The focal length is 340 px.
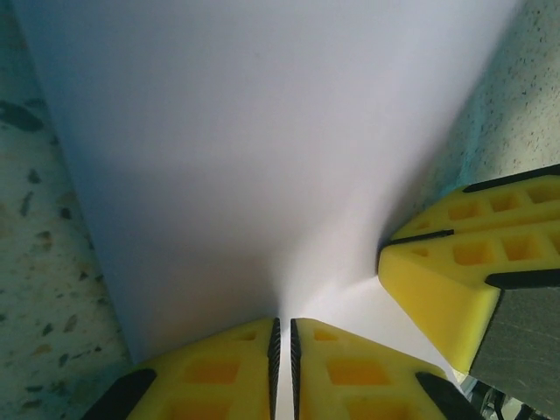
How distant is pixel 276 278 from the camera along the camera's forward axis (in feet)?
0.285

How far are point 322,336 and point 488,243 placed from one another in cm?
5.6

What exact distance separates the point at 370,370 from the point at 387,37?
0.078 metres

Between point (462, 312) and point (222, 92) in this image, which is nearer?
point (222, 92)

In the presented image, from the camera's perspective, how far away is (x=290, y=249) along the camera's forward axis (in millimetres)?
86

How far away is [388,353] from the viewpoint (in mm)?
69

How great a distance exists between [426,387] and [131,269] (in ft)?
0.182

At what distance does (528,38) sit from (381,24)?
0.106 metres

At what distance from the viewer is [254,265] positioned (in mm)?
80

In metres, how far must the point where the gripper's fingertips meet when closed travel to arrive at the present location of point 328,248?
0.027

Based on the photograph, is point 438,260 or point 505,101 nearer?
point 438,260

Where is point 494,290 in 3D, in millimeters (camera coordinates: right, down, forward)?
(53, 20, 83)

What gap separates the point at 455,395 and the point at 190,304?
0.052m

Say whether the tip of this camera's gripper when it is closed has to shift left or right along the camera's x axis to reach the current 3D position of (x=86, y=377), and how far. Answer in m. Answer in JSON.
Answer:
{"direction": "left", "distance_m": 0.037}

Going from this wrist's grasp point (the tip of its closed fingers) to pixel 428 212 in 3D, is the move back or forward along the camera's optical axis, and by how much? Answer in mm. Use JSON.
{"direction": "forward", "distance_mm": 30}

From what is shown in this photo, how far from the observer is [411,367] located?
2.50 inches

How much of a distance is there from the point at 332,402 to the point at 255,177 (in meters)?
0.044

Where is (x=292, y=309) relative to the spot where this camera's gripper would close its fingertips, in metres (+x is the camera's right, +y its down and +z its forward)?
(0.002, -0.006, 0.002)

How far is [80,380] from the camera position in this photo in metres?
0.062

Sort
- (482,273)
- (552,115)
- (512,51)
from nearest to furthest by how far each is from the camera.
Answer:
(482,273) → (512,51) → (552,115)

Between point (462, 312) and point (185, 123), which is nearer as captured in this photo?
point (185, 123)

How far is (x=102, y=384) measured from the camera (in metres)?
0.065

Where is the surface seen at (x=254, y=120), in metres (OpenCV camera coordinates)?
(-0.005, -0.018, 0.067)

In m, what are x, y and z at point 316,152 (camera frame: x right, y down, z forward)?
(0.009, -0.013, 0.081)

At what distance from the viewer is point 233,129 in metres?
0.065

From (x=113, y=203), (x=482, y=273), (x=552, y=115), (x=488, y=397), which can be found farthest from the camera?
(x=488, y=397)

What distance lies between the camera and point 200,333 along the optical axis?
7.7cm
